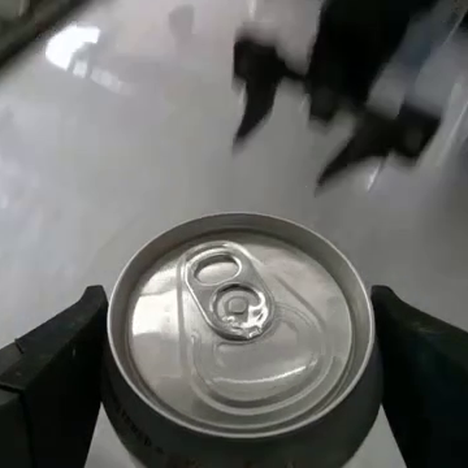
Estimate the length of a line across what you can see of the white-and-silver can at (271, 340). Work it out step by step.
True size: about 5.5 cm
Opposite edges: (108, 340), (375, 340)
Size in the image = 375 - 108 = 267 px
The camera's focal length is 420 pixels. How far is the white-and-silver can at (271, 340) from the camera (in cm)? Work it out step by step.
Depth = focal length * true size / size in the image = 420 * 5.5 / 267 = 8.7 cm
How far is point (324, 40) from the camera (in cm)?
33.3
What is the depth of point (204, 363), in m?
0.085
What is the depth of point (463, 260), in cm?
40.5
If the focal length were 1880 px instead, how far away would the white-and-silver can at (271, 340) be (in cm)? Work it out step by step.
Depth = focal length * true size / size in the image = 1880 * 5.5 / 267 = 38.7 cm
